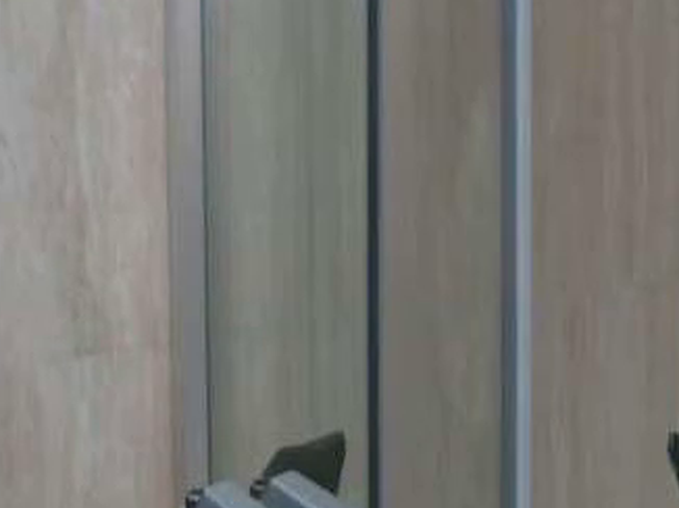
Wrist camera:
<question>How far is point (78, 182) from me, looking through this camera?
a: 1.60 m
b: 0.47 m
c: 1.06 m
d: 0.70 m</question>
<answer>d</answer>
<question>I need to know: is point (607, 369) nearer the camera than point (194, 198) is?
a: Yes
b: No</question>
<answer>b</answer>
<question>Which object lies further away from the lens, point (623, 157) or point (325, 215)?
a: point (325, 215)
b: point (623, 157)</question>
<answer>b</answer>
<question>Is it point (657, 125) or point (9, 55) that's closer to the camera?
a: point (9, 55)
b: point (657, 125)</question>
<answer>a</answer>
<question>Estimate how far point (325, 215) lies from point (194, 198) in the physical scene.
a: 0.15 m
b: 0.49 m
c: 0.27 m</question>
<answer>a</answer>
